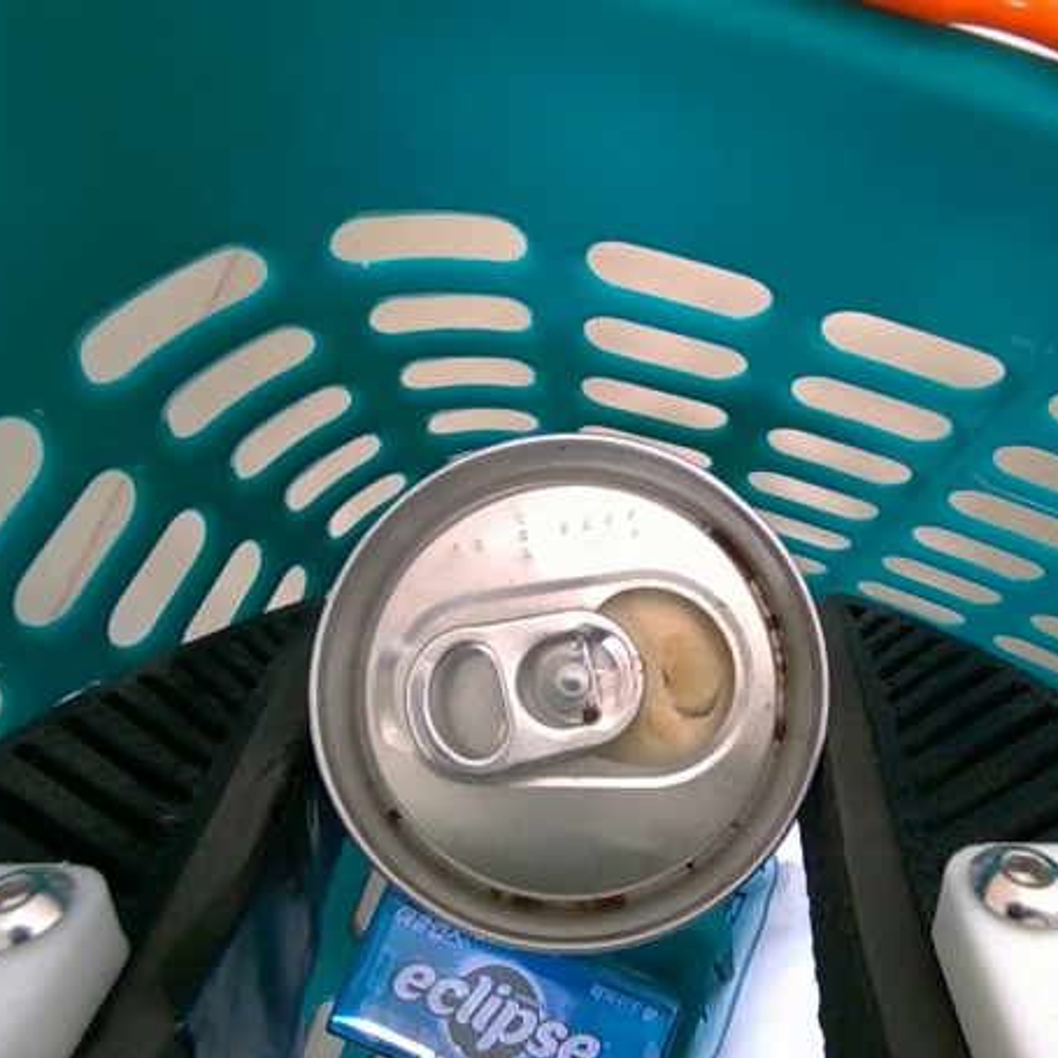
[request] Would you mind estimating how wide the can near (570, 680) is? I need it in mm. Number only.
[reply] 57
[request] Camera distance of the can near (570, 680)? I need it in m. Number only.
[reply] 0.102
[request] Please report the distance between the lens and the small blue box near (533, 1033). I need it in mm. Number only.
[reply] 209
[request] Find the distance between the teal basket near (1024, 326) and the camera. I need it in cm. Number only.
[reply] 11.4
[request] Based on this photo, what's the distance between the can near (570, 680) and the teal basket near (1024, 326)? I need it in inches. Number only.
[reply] 2.8
